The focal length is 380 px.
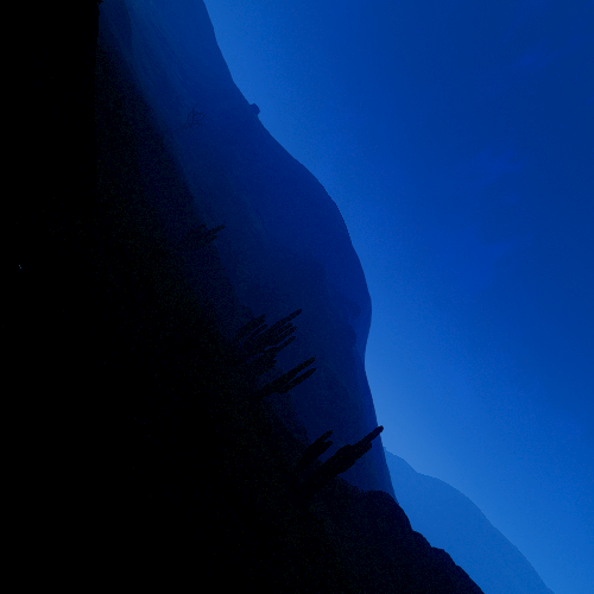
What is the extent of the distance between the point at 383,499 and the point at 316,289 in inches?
1945

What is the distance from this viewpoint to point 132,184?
2002 cm

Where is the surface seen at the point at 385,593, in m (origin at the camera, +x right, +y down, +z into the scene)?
(4.28, 14.24, 19.32)

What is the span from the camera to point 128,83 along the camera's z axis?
3341cm

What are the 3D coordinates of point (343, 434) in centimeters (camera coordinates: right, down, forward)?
(684, 1984, 5667)

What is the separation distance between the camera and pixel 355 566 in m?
17.9

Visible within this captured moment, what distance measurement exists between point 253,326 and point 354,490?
15.0m

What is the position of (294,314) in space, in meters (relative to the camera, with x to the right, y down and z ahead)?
(-0.21, 1.24, 28.11)

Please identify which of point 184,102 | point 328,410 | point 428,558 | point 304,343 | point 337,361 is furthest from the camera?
point 184,102

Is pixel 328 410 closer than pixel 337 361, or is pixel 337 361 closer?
pixel 328 410

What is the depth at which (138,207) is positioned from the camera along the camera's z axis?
69.7 feet

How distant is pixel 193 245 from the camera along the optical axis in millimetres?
28658

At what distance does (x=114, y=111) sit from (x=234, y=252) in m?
42.2

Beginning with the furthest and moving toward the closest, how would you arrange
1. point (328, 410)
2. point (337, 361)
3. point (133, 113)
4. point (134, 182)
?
point (337, 361)
point (328, 410)
point (133, 113)
point (134, 182)

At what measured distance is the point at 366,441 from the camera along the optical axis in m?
13.7

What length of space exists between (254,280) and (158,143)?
30221mm

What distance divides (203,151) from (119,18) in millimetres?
23097

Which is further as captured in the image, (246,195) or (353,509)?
(246,195)

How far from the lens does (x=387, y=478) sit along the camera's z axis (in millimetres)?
81149

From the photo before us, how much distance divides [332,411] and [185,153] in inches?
1923

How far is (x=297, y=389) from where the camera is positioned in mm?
53599

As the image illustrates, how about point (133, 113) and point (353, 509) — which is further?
point (133, 113)

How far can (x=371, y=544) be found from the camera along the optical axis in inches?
859
